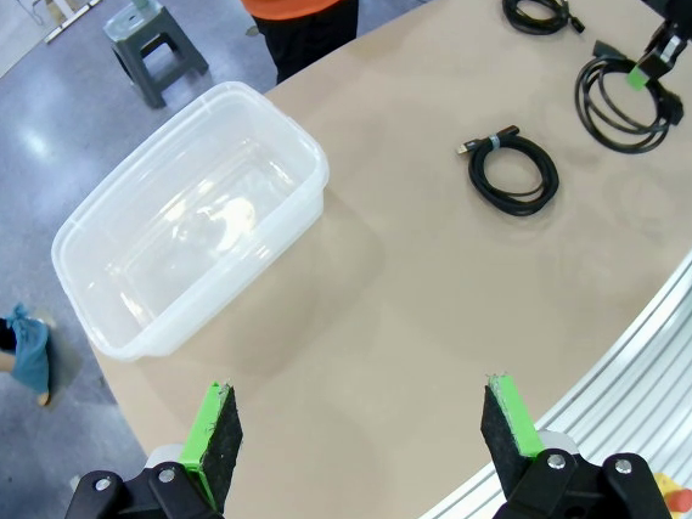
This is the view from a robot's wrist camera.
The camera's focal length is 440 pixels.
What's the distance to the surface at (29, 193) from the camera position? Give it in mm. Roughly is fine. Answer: 1823 mm.
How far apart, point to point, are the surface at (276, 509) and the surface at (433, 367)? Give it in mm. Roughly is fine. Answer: 250 mm.
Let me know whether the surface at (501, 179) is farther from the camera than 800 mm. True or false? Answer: False.
